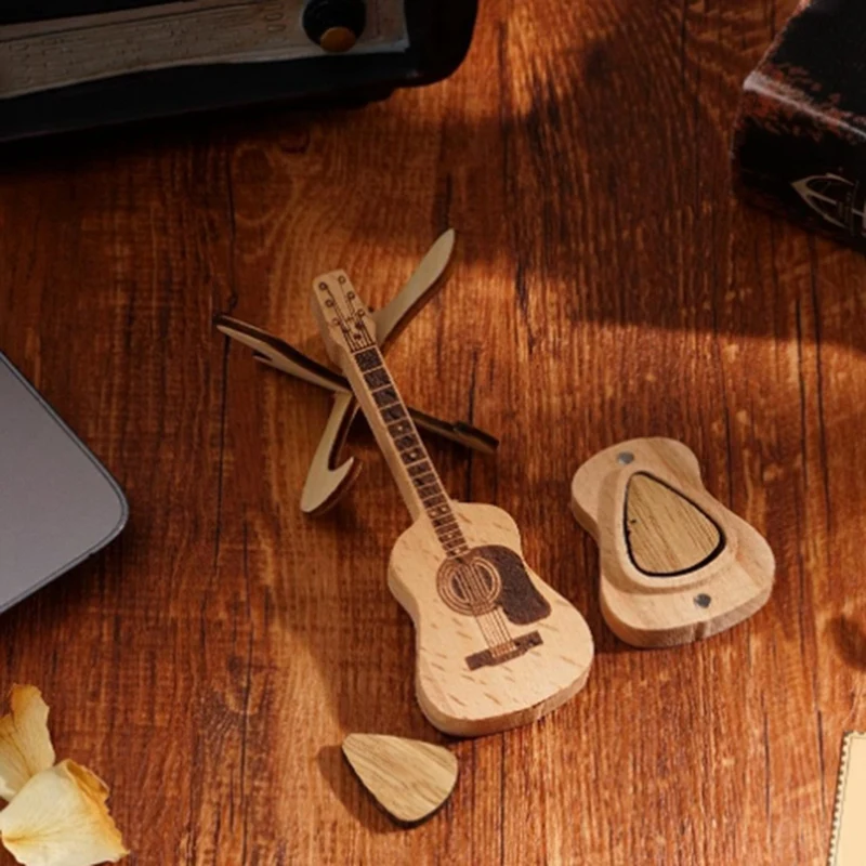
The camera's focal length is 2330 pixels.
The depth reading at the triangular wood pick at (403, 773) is 0.557 metres.
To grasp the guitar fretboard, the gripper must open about 0.006 metres.
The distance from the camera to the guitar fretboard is 0.576 metres.
